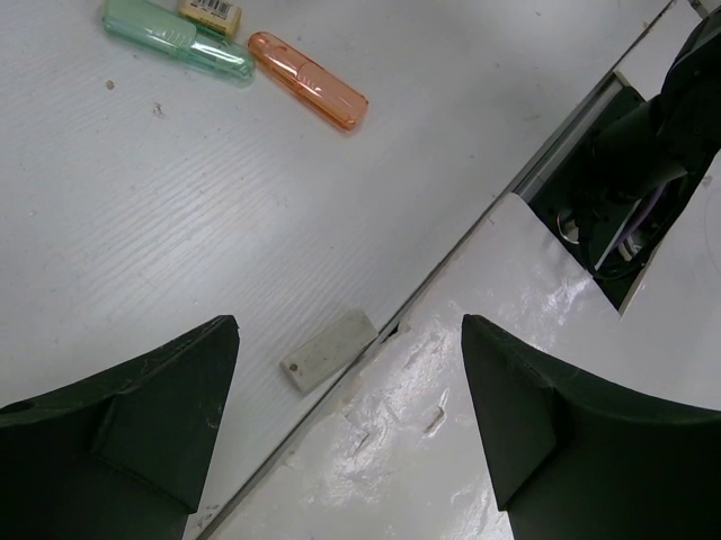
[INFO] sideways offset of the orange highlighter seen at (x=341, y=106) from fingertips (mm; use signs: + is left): 7
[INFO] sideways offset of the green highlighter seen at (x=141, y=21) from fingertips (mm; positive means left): 119
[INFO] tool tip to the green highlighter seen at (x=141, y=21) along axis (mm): 185
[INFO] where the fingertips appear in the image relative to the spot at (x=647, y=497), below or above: above
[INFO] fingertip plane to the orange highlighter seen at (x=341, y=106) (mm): 181
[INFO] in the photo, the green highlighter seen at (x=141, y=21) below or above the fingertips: above
